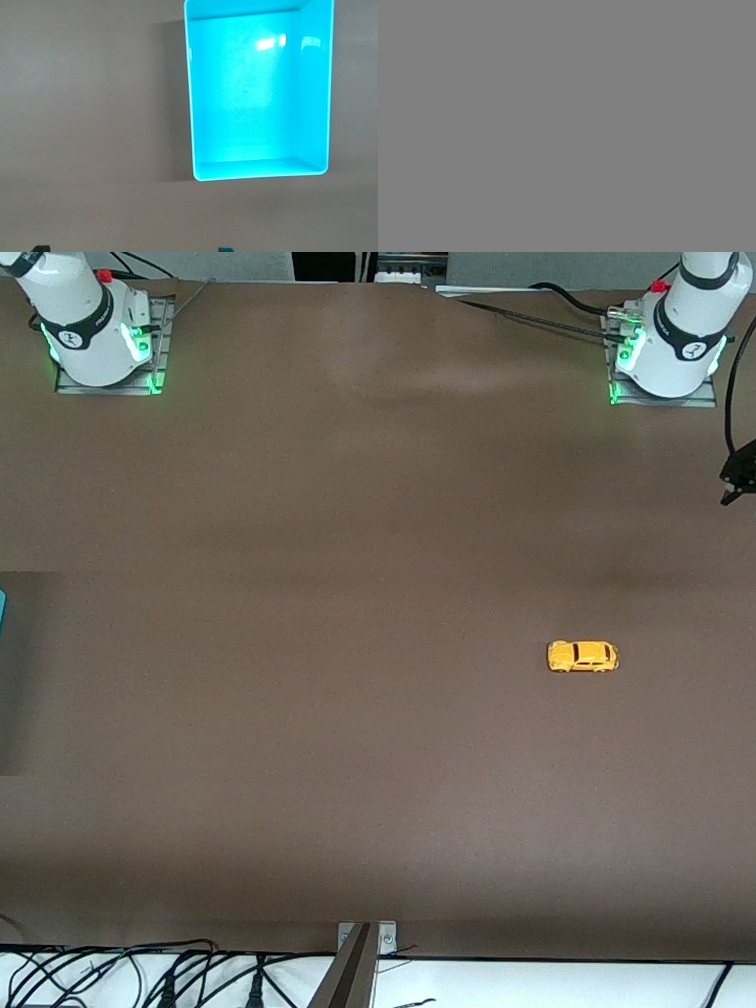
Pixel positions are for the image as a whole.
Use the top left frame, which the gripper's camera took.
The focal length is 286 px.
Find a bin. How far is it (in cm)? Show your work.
Position in the image: (261, 171)
Edges: (188, 86), (331, 78)
Apparent span = √((331 − 188)² + (86 − 78)²) = 143 px
Real span ≈ 25.8 cm
Distance = focal length × real span / apparent span = 286 × 25.8 / 143 = 51.6 cm
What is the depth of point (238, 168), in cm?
56.7
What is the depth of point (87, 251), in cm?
68.3
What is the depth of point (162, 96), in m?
0.603
